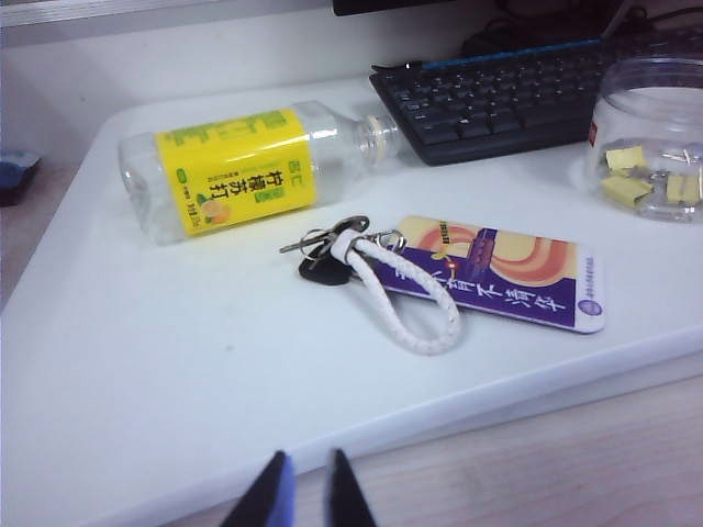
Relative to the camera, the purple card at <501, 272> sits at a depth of 25 cm.
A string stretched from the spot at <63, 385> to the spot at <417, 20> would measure 50 cm.
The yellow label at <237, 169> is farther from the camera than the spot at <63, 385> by 7 cm.
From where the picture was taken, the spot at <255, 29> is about 52 cm away.
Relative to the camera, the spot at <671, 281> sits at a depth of 25 cm.
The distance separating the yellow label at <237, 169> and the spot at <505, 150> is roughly 20 cm.
